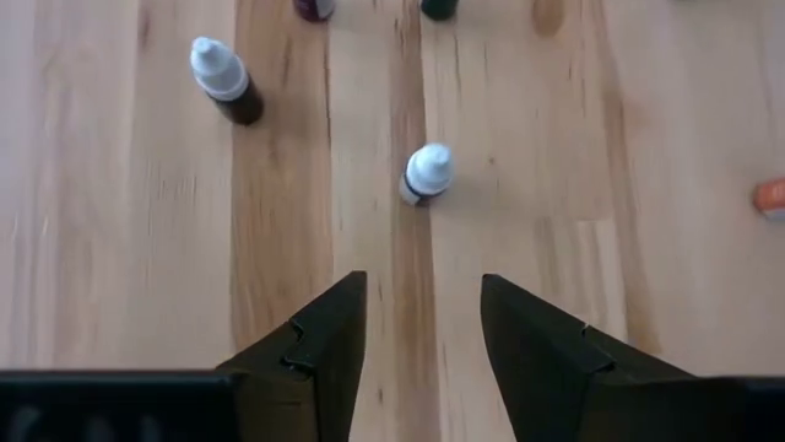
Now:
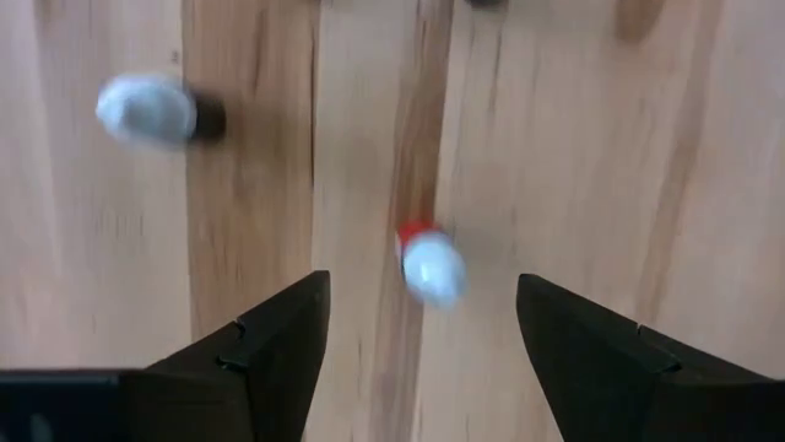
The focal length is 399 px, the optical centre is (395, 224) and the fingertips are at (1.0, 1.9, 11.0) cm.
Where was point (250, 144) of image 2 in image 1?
[282, 122]
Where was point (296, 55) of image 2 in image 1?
[313, 64]
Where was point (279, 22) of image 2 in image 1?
[301, 43]
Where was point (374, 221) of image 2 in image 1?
[380, 168]
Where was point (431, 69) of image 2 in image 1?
[410, 63]
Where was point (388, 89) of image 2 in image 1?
[381, 78]
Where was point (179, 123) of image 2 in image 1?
[238, 77]
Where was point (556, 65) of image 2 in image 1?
[499, 53]
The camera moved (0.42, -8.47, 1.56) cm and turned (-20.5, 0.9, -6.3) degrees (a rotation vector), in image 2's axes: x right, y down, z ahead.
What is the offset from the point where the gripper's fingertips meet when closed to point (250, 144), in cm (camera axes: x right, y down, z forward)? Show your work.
In image 1: (282, 122)
Lens distortion: small
Corrected for the turn = (282, 122) rotated by (20.5, -0.9, 6.3) degrees = (276, -70)
Disparity in y = -70 - 144 = -214 px
Pixels from centre = -70 - 224 = -294 px
Depth = (focal length * move down - pixels from centre * move ahead) / disparity = (399 * (-8.47) - (-294) * 1.56) / (-214) = (-3379.53 - (-458.64)) / (-214) = -2920.89 / (-214) = 13.6 cm
Right of the camera = (x - centre x) * depth / focal length = (250 - 395) * 13.6 / 399 = -4.9 cm
Down from the camera = (y - centre y) * depth / focal length = (144 - 224) * 13.6 / 399 = -2.7 cm
Offset = (right, down, depth) - fingertips = (-4.9, -2.7, 13.6) - (1.0, 1.9, 11.0) = (-5.9, -4.6, 2.6) cm
If I closed now, would that point be between the fingertips? no
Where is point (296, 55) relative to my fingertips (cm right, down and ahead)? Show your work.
In image 1: (313, 64)
Lens distortion: small
Corrected for the turn = (313, 64) rotated by (20.5, -0.9, 6.3) degrees = (316, -152)
Disparity in y = -152 - 55 = -207 px
Pixels from centre = -152 - 224 = -376 px
Depth = (focal length * move down - pixels from centre * move ahead) / disparity = (399 * (-8.47) - (-376) * 1.56) / (-207) = (-3379.53 - (-586.56)) / (-207) = -2792.97 / (-207) = 13.5 cm
Right of the camera = (x - centre x) * depth / focal length = (296 - 395) * 13.5 / 399 = -3.3 cm
Down from the camera = (y - centre y) * depth / focal length = (55 - 224) * 13.5 / 399 = -5.7 cm
Offset = (right, down, depth) - fingertips = (-3.3, -5.7, 13.5) - (1.0, 1.9, 11.0) = (-4.3, -7.6, 2.5) cm
If I closed now, would that point be between the fingertips? no
